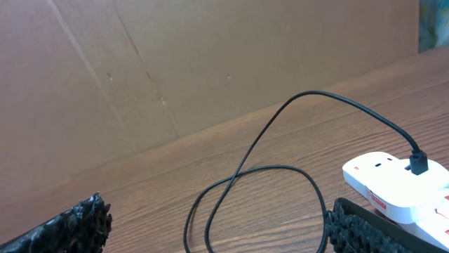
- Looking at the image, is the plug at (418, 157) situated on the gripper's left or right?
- Right!
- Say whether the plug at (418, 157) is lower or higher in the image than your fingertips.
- The plug at (418, 157) is higher in the image.
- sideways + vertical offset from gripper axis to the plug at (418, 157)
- Move 18.5 cm to the right and 4.5 cm down.
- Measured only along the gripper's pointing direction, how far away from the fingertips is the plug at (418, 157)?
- Still 11.1 cm.
